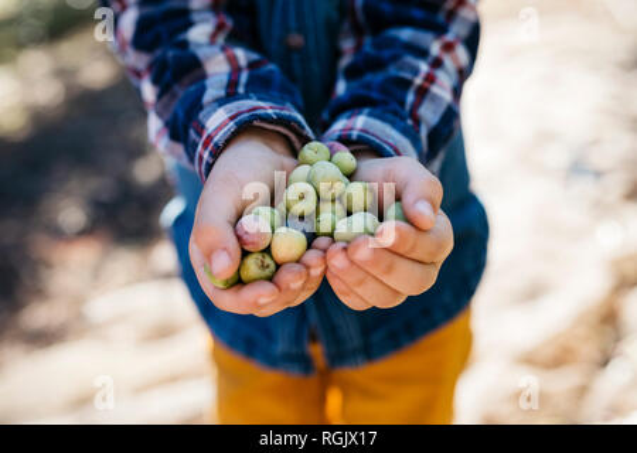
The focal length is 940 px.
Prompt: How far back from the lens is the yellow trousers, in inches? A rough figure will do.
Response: 37 in

